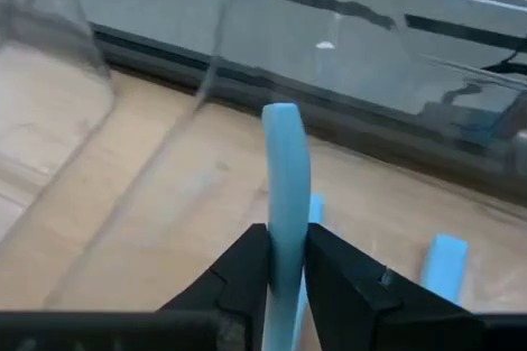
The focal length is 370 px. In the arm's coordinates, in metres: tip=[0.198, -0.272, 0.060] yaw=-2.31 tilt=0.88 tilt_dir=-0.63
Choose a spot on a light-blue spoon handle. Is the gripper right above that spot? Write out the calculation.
Light-blue spoon handle: at (283, 184)
Where the gripper would land: (283, 235)
Gap right in the picture ~ 0.002 m
Gap up in the picture ~ 0.006 m
Picture right, in the arm's axes = (cos(yaw), sin(yaw)) = (cos(-2.31), sin(-2.31)) = (-0.674, -0.739)
Picture up, in the arm's axes = (-sin(yaw), cos(yaw)) = (0.739, -0.674)
Move = gap right * picture right + gap up * picture up = 0.002 * (-0.674, -0.739) + 0.006 * (0.739, -0.674) = (0.003, -0.006) m
New position = tip + move = (0.198, -0.272) + (0.003, -0.006) = (0.201, -0.278) m
Length of the move = sqrt(0.003**2 + (-0.006)**2) = 0.007 m
Lined up (within 0.02 m)? 0.007 < 0.02, so yes
